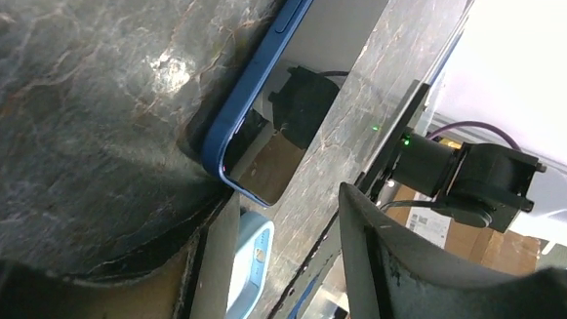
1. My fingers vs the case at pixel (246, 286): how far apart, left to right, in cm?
Left 2.1 cm.
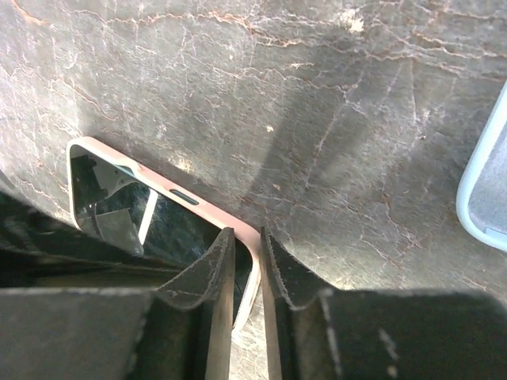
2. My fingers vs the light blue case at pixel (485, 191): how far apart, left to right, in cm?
Right 7.5 cm.
